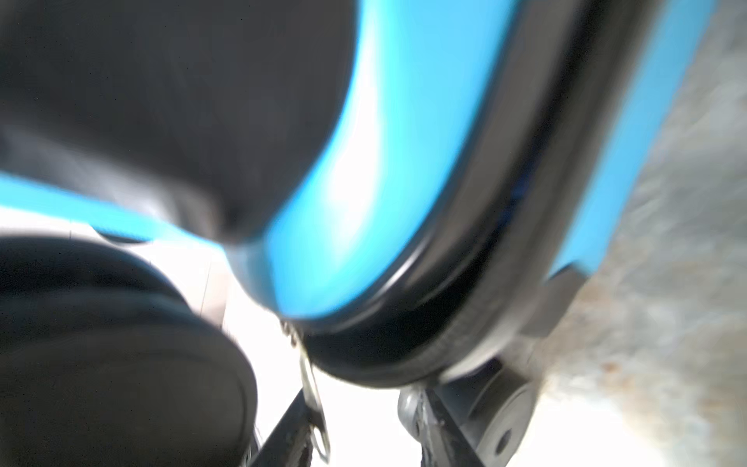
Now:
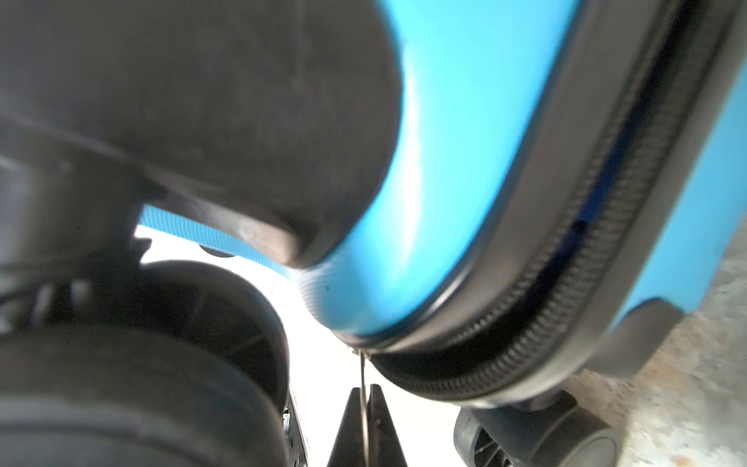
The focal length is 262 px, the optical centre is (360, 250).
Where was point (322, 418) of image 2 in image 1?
[277, 404]
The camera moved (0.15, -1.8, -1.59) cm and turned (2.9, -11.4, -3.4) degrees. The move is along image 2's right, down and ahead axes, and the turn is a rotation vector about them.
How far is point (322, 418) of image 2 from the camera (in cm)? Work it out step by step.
Same point in image 1: (277, 404)
Lens distortion: small, but non-square pixels can throw off triangulation
Estimated depth ~ 39.0 cm
